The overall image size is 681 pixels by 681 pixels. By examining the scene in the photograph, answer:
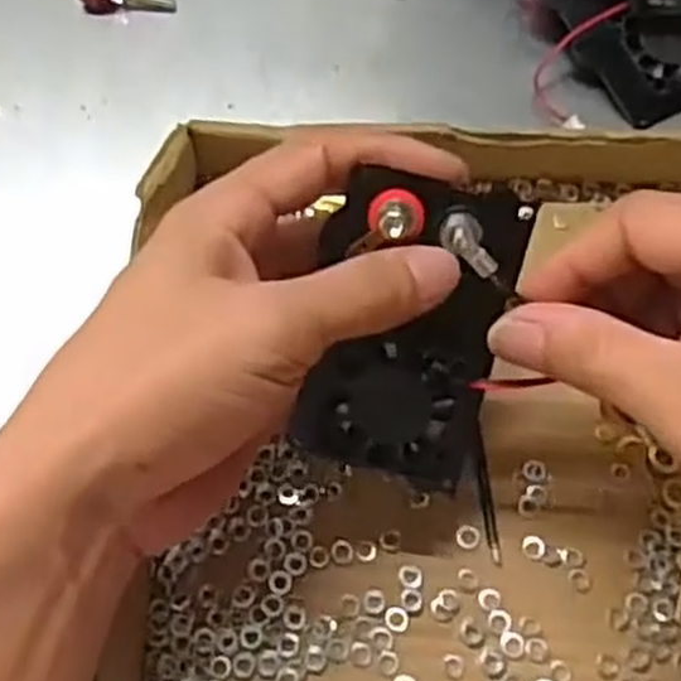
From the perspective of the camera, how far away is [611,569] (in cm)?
31.5

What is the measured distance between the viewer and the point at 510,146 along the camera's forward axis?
0.353m

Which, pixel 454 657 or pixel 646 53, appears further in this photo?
pixel 646 53

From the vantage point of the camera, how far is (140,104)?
1.288ft

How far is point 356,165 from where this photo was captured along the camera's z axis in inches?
10.83

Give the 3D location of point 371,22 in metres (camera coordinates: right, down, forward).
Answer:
(0.013, -0.142, 0.416)

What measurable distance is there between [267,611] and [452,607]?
0.057 metres

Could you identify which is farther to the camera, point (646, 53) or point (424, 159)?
point (646, 53)

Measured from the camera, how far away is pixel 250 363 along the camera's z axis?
232 mm

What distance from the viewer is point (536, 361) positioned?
0.262 metres

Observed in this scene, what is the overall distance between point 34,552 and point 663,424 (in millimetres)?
151

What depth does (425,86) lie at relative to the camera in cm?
40.4

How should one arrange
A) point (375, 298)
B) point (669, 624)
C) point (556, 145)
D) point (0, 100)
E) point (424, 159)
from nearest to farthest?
1. point (375, 298)
2. point (424, 159)
3. point (669, 624)
4. point (556, 145)
5. point (0, 100)

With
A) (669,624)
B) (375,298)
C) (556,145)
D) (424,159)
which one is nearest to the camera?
(375,298)

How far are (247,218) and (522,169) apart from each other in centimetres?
13.9

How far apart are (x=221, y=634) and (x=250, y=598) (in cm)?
1.4

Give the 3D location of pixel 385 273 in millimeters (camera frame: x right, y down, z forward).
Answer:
(11, -18, 252)

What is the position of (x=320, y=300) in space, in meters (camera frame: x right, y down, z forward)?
(-0.005, -0.010, 0.239)

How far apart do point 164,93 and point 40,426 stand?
0.694ft

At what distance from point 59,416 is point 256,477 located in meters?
0.109

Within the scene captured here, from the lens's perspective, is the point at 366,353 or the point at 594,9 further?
the point at 594,9

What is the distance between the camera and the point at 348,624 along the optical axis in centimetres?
30.3

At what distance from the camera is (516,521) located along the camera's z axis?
320 millimetres
